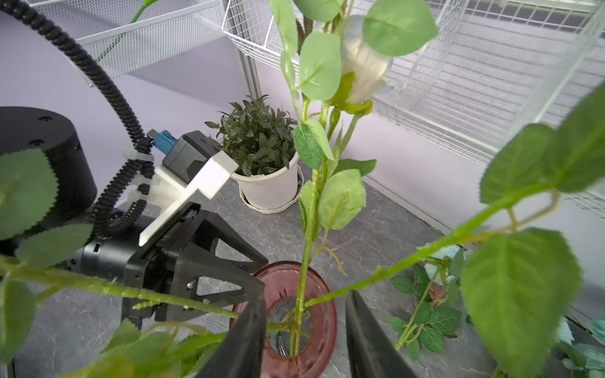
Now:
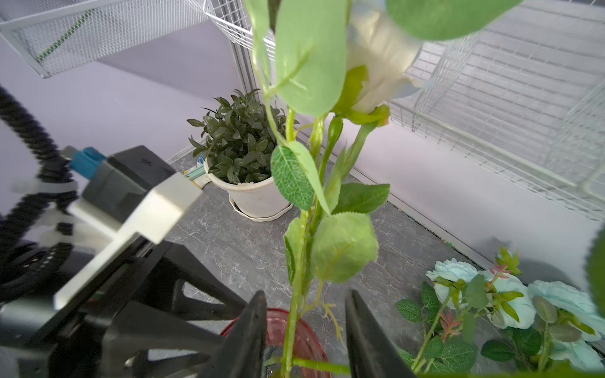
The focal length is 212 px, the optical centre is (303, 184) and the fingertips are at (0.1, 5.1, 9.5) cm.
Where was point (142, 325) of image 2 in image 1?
[199, 258]
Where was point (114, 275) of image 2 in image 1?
[173, 227]
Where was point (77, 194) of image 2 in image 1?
[153, 164]
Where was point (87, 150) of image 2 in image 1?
[164, 132]
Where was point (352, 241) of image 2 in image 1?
[348, 191]
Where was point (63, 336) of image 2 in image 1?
[149, 259]
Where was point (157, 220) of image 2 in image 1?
[212, 180]
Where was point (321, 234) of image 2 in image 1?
[326, 191]
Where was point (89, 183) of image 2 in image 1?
[168, 153]
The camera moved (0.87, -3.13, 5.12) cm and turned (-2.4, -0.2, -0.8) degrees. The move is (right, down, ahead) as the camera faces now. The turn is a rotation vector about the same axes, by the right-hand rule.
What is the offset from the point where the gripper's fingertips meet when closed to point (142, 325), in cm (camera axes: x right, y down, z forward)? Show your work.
In image 1: (199, 258)
Lens distortion: small
Corrected for the turn = (199, 258) rotated by (2.4, 0.2, 0.8) degrees = (200, 247)
Parallax in y = 247 − 325 = -78 px
Pixels from centre = 247 − 184 = 63 px
Depth = (focal length × move down − pixels from centre × move ahead) ÷ parallax = (212 × (-3.13) − 63 × 5.12) ÷ (-78) = (-663.56 − 322.56) ÷ (-78) = -986.12 ÷ (-78) = 12.6 cm
Right of the camera ≈ -9.6 cm
Down from the camera ≈ 7.8 cm
From the fingertips = (right, down, depth) − fingertips = (-9.6, 7.8, 12.6) − (0.1, 5.1, 9.5) = (-9.7, 2.7, 3.1) cm
Would closing now pinch that exact spot? no
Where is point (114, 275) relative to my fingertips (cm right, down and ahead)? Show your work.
In image 1: (173, 227)
Lens distortion: small
Corrected for the turn = (173, 227) rotated by (2.4, 0.2, 0.8) degrees = (174, 216)
Parallax in x = 174 − 114 = 60 px
Pixels from centre = 174 − 303 = -129 px
Depth = (focal length × move right − pixels from centre × move ahead) ÷ parallax = (212 × 0.87 − (-129) × 5.12) ÷ 60 = (184.44 − (-660.48)) ÷ 60 = 844.92 ÷ 60 = 14.1 cm
Right of the camera ≈ -12.6 cm
Down from the camera ≈ 5.6 cm
From the fingertips = (right, down, depth) − fingertips = (-12.6, 5.6, 14.1) − (0.1, 5.1, 9.5) = (-12.7, 0.5, 4.6) cm
Would closing now pinch that exact spot? no
